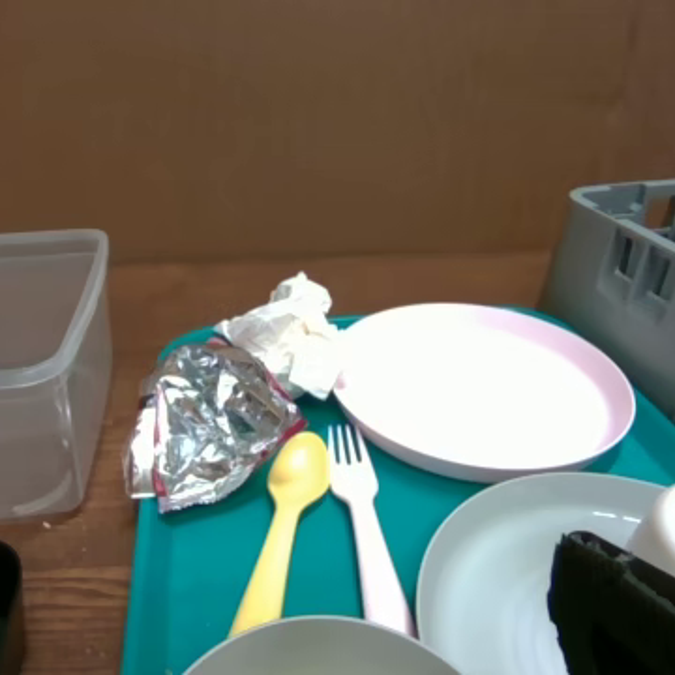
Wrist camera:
If an object at the centre and the crinkled silver-and-red foil wrapper were listed from right to left, would the crinkled silver-and-red foil wrapper be listed before or after the centre object?
After
Is the claim 'the crinkled silver-and-red foil wrapper is not on the left side of the photo' correct?
No
